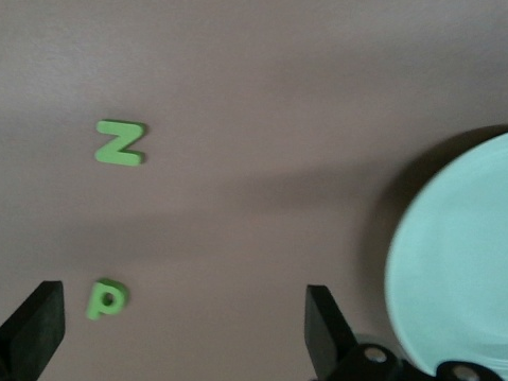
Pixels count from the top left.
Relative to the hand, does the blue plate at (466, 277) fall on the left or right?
Right
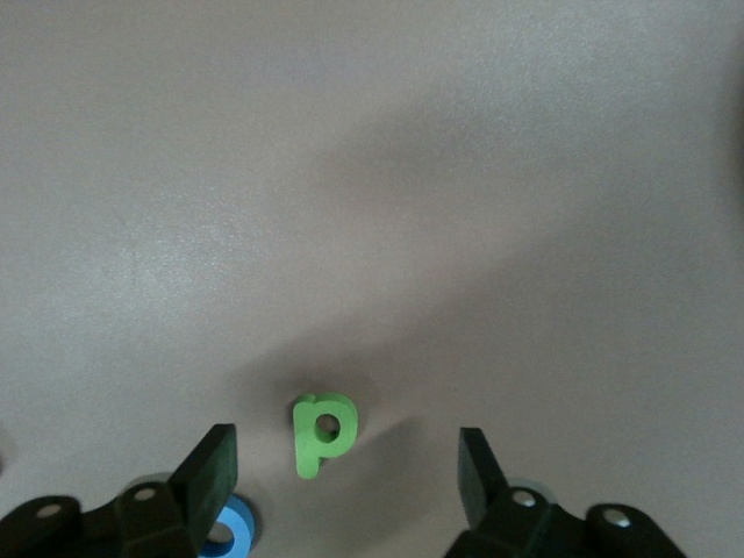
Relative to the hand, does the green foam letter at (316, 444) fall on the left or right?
Left
